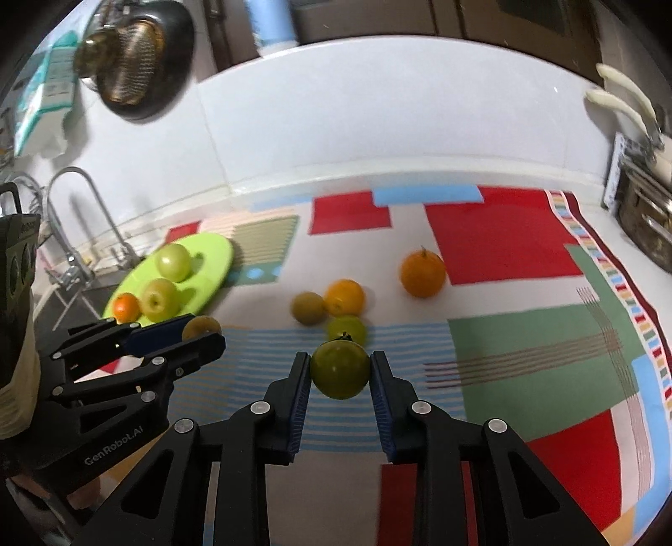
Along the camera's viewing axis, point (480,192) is 0.314 m out.
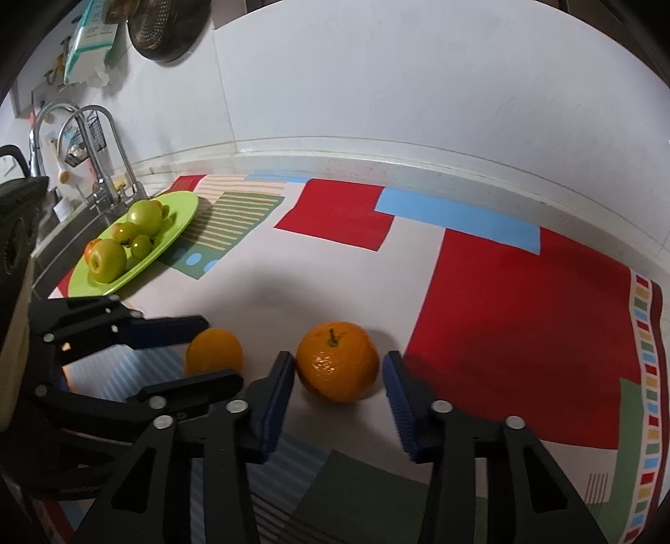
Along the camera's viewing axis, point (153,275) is 0.210 m out.
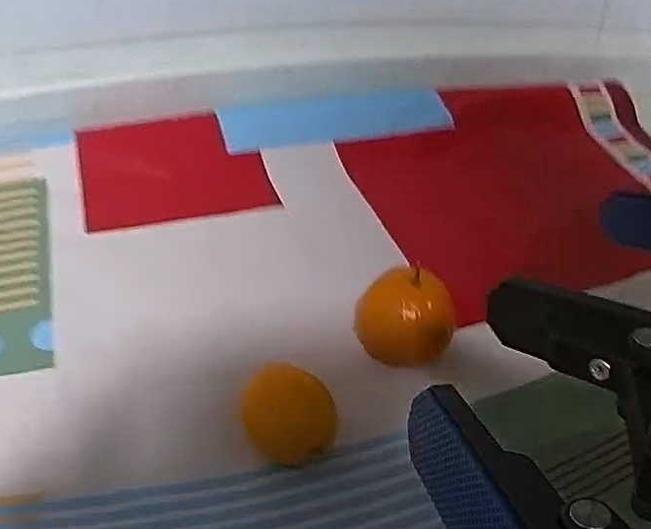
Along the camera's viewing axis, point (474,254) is 0.311 m out.
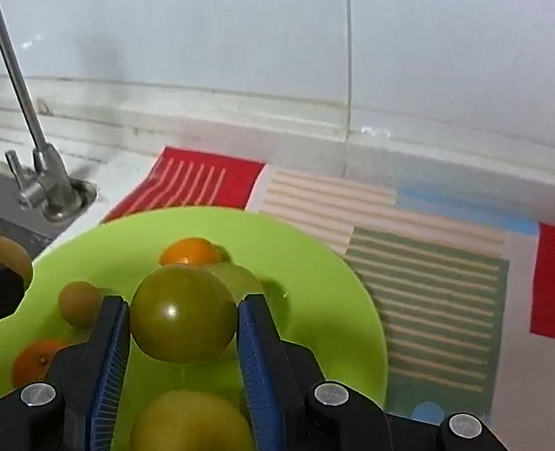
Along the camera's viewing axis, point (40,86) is 0.408 m out.
